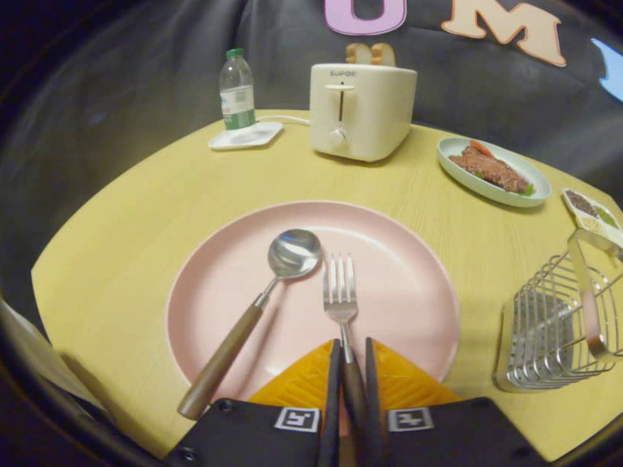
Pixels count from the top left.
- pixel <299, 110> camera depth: 623 millimetres
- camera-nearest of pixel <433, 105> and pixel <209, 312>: Pixel <209, 312>
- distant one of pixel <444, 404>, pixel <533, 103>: Pixel <533, 103>
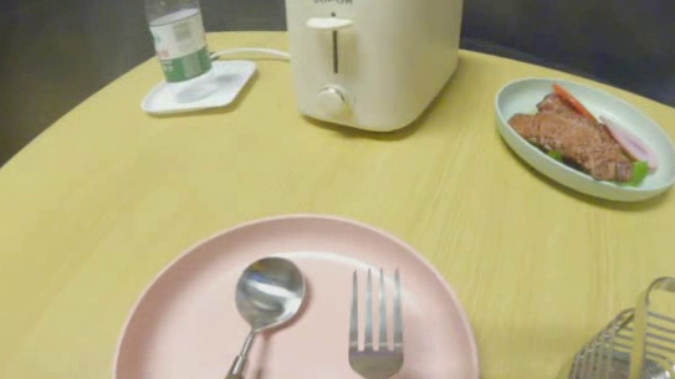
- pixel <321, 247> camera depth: 273 millimetres
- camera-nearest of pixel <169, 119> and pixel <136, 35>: Pixel <169, 119>
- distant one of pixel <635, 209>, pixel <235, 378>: Pixel <635, 209>
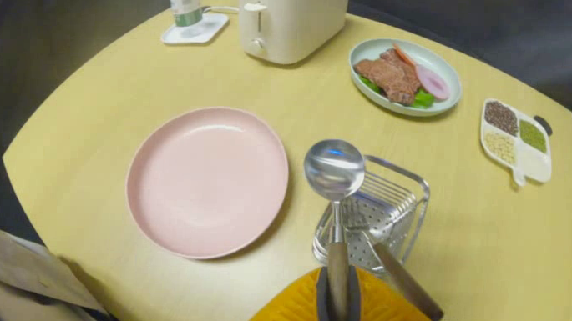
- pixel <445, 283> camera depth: 253 millimetres
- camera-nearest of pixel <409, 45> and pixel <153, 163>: Pixel <153, 163>
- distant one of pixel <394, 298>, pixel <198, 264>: Pixel <198, 264>
